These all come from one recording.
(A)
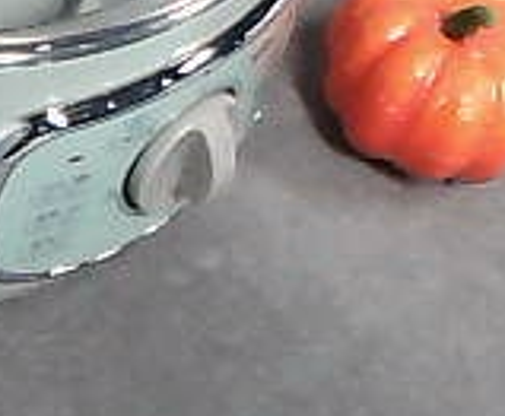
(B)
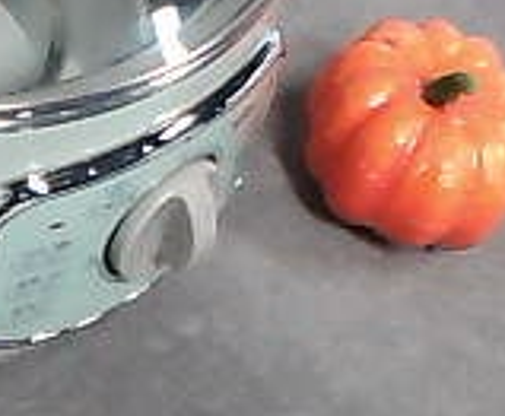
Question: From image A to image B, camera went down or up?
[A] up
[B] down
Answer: A

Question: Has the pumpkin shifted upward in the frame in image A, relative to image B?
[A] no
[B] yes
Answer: B

